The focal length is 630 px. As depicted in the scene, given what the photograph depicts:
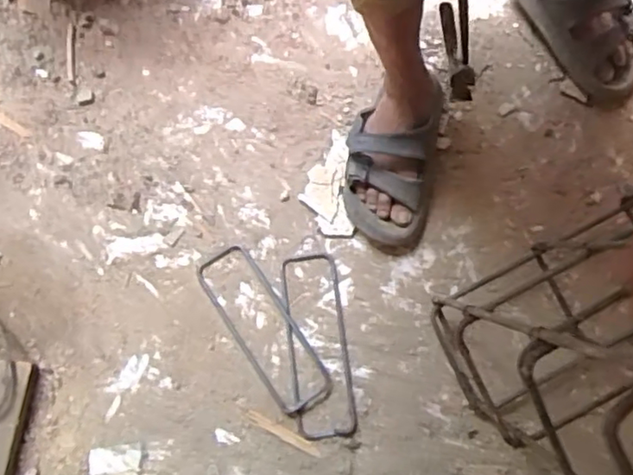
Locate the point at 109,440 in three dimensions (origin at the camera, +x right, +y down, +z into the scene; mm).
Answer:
(-265, 260, 821)

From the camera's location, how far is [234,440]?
81.2cm

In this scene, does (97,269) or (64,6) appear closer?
(97,269)

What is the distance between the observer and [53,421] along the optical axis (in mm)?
828

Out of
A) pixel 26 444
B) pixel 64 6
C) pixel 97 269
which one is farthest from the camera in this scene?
pixel 64 6

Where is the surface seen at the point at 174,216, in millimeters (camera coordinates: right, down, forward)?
(-203, -30, 916)

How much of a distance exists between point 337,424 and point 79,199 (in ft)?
1.624

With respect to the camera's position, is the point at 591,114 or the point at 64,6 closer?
the point at 591,114

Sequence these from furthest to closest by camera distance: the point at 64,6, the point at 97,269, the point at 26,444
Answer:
the point at 64,6, the point at 97,269, the point at 26,444

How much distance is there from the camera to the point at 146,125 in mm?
965

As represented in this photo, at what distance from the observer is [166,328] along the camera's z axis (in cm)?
86.2

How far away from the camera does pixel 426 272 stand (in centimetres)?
86.5

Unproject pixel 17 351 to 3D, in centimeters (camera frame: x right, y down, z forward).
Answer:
(-38.7, 14.8, 84.0)

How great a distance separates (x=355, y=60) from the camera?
3.180 ft

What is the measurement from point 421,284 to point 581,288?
218 mm

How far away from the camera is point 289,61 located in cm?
97.9

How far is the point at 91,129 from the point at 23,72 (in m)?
0.156

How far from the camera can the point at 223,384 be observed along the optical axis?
834mm

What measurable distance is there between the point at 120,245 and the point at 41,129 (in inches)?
9.26

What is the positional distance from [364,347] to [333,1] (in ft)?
1.827

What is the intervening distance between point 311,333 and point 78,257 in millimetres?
351

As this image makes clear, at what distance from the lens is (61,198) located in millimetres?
941

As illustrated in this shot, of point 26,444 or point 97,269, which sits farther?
point 97,269
